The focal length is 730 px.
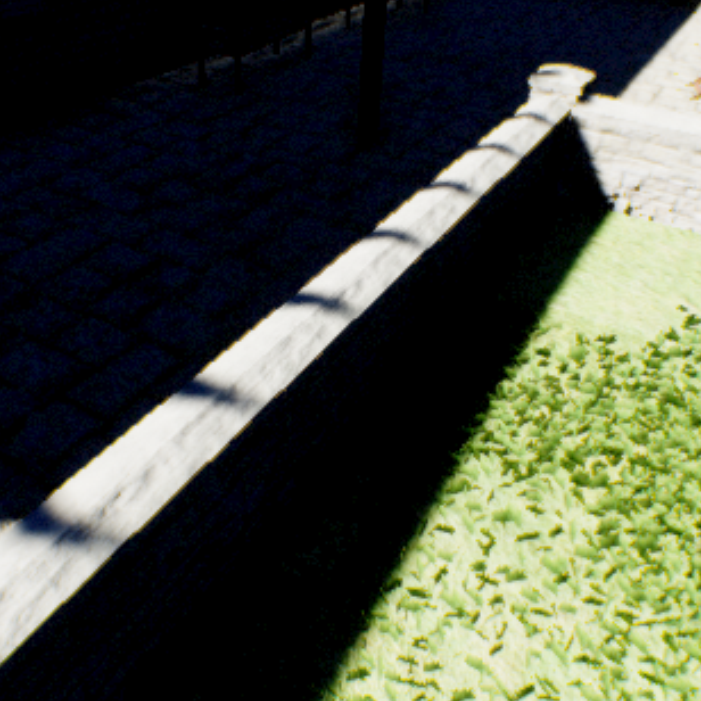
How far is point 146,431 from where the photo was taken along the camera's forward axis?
2820mm

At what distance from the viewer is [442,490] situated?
12.8ft

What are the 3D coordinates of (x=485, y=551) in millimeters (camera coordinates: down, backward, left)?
(965, -3599, -657)

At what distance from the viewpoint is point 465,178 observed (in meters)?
4.74

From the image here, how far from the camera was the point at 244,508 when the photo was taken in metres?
3.27

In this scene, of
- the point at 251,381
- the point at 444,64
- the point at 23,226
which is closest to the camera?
the point at 251,381

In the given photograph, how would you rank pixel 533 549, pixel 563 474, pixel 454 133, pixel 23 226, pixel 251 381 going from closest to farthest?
pixel 251 381 → pixel 533 549 → pixel 563 474 → pixel 23 226 → pixel 454 133

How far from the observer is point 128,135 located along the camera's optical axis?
284 inches

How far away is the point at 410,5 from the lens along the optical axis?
12.4 metres

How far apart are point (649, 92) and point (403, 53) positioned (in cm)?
331

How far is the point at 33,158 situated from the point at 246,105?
96.1 inches

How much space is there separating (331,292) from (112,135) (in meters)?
4.66

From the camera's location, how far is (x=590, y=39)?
11056mm

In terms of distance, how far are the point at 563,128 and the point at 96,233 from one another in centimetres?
401

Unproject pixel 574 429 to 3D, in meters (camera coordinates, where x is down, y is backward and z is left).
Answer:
(0.44, -4.20, -1.28)

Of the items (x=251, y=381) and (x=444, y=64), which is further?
(x=444, y=64)

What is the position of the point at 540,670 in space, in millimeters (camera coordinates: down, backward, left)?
(1356, -3201, -812)

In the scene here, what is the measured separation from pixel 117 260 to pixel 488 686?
12.4ft

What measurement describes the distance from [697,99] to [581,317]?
18.1ft

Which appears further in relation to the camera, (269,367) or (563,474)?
(563,474)

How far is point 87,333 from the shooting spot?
4.62m

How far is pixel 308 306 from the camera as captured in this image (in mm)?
3488

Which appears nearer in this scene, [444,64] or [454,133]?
[454,133]
